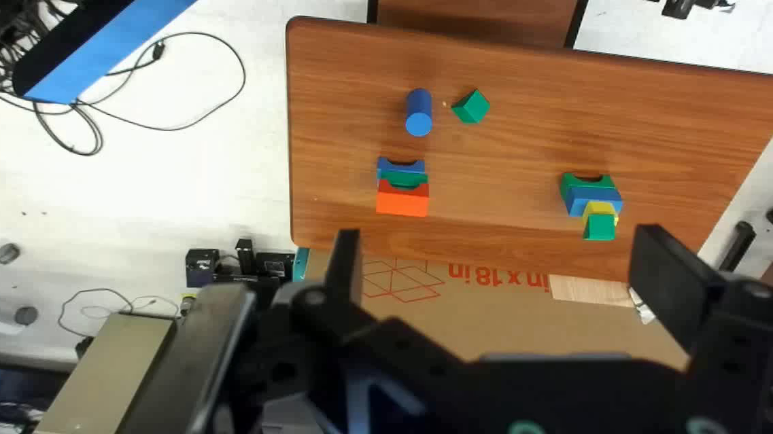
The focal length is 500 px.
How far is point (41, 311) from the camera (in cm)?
211.5
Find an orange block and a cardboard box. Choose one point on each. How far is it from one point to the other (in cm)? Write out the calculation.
Orange block: at (400, 202), depth ≈ 63.0 cm
Cardboard box: at (485, 309), depth ≈ 72.0 cm
Offset across the image ≈ 19.7 cm
Depth offset = 72.0 − 63.0 = 9.0 cm
Distance = √(offset across the image² + depth offset²) = √(19.7² + 9.0²) = 21.7 cm
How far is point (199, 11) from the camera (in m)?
1.30
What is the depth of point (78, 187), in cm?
168.4
